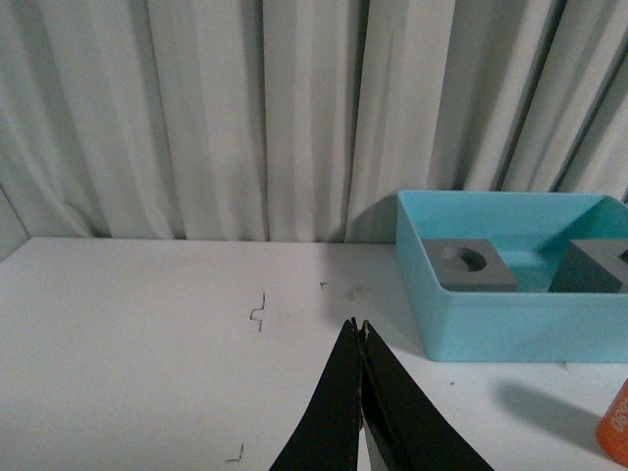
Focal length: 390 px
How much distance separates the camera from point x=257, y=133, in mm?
About 533 mm.

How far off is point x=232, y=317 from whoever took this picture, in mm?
About 486 mm.

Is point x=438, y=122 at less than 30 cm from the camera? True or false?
False.

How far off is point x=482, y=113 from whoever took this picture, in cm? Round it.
About 52 cm.

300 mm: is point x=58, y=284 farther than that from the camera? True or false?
True.

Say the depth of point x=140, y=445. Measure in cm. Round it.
About 34 cm.

